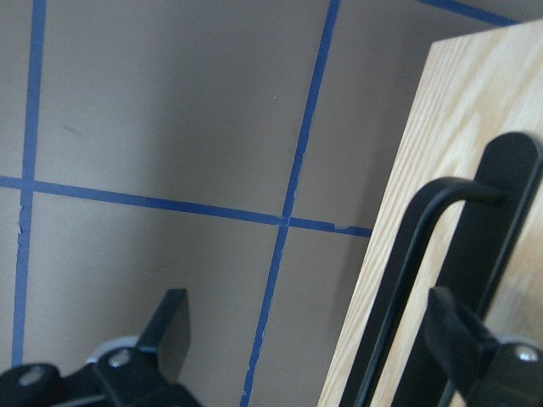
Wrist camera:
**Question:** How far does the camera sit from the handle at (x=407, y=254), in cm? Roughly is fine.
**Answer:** 14

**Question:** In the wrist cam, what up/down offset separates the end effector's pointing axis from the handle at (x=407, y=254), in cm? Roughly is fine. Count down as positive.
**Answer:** -2

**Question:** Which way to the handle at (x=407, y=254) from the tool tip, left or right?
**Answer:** right

